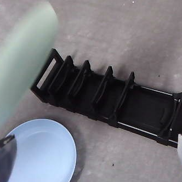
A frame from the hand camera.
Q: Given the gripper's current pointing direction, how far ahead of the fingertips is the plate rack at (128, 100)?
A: 0.419 m in the pointing direction.
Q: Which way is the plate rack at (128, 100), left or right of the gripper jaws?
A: Right, I think.
